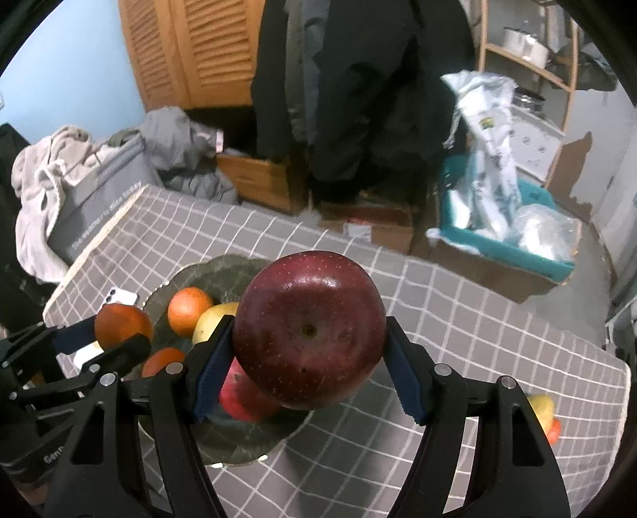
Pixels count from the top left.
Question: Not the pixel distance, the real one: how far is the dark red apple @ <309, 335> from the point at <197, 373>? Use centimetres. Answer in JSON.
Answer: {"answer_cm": 4}

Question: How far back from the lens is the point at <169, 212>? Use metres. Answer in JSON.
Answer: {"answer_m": 0.41}

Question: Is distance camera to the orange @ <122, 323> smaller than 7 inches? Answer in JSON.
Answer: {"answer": true}

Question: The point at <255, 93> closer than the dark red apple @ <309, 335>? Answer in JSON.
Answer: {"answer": false}

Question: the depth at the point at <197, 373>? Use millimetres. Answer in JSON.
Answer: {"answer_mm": 68}

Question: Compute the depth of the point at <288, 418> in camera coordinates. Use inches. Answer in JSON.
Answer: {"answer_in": 8}

